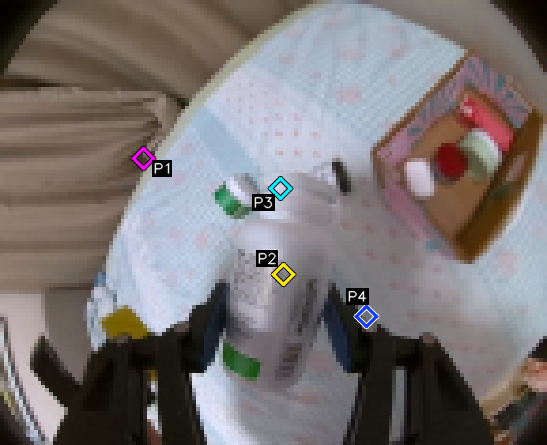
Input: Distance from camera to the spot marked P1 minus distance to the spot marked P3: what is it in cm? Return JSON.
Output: {"value_cm": 61.5}
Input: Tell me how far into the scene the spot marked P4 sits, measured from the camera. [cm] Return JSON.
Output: {"value_cm": 27.0}
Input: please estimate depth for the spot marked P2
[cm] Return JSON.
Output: {"value_cm": 7.6}
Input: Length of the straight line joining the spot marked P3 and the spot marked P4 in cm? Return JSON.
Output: {"value_cm": 26.8}
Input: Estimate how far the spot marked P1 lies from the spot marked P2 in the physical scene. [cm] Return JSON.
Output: {"value_cm": 87.8}
